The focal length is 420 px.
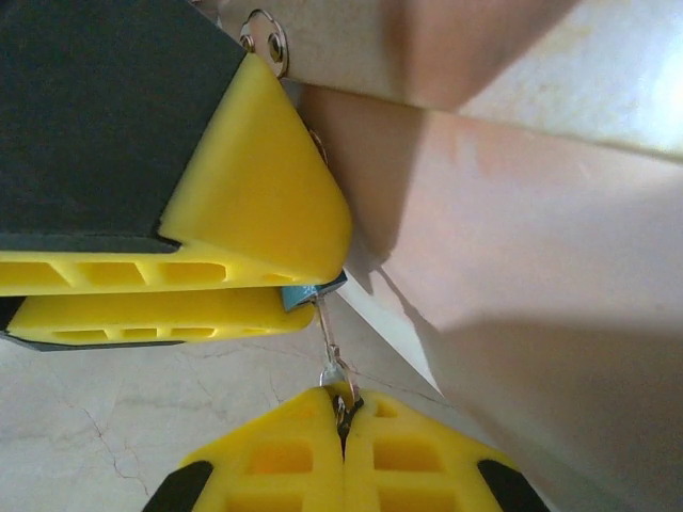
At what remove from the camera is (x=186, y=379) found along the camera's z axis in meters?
0.224

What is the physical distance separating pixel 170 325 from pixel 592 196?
82 mm

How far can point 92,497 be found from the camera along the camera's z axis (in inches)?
8.07

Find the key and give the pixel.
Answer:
[333,357]

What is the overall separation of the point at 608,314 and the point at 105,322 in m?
0.088

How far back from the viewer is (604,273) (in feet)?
0.143

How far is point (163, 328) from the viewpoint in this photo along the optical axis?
92 millimetres

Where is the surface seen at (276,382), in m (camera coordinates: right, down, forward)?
(-0.029, 0.060, 0.202)

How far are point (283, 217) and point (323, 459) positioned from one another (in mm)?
39

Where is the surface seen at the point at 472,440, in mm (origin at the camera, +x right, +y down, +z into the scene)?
(23, 30, 69)

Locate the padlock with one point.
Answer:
(316, 290)

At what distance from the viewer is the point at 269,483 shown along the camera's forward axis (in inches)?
2.33

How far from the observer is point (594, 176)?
41mm

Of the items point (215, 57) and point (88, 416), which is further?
point (88, 416)

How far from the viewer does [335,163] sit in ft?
0.304

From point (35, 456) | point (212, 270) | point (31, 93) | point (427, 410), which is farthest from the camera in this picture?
point (35, 456)

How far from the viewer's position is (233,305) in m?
0.094

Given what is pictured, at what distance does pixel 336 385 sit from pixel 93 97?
0.067 meters

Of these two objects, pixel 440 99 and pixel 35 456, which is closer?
pixel 440 99
